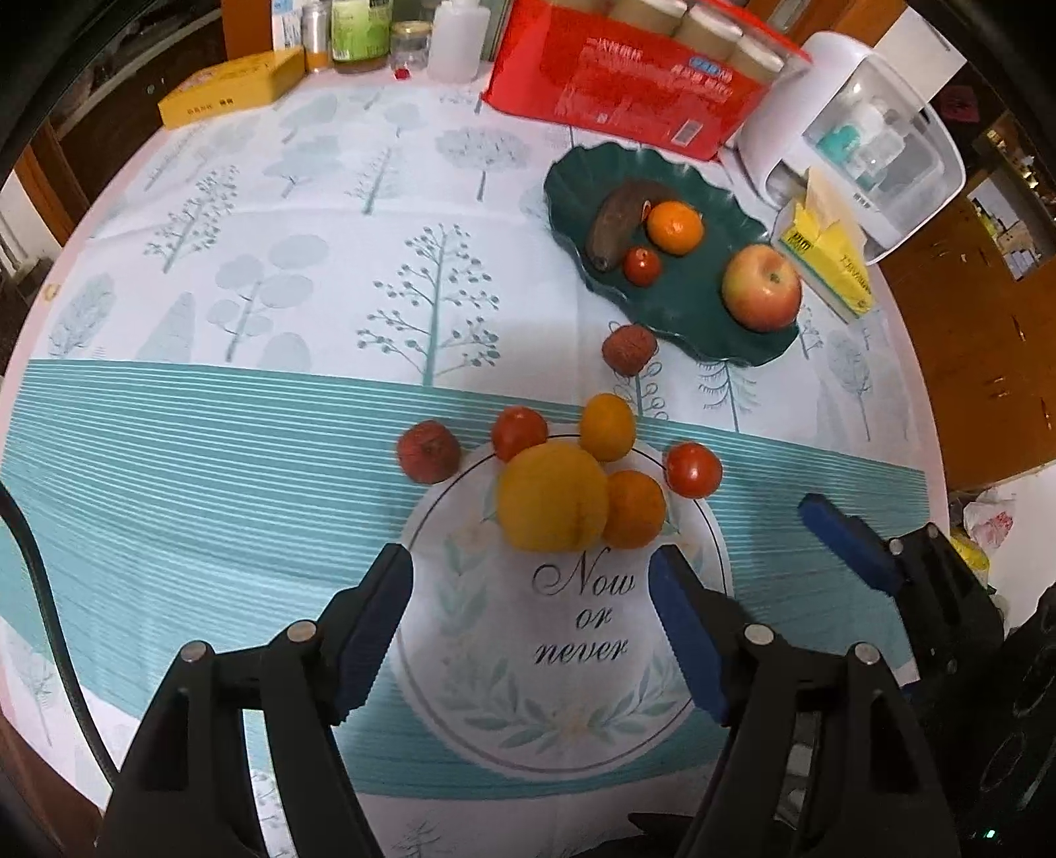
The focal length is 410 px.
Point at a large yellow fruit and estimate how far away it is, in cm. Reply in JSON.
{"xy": [552, 499], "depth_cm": 16.5}
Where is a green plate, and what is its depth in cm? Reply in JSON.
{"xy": [680, 308], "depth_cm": 27.3}
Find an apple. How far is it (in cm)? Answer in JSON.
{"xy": [760, 281], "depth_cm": 24.4}
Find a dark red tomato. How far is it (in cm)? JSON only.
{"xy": [691, 466], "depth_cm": 21.6}
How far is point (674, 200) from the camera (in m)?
0.279
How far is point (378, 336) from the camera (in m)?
0.219
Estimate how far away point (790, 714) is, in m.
0.048
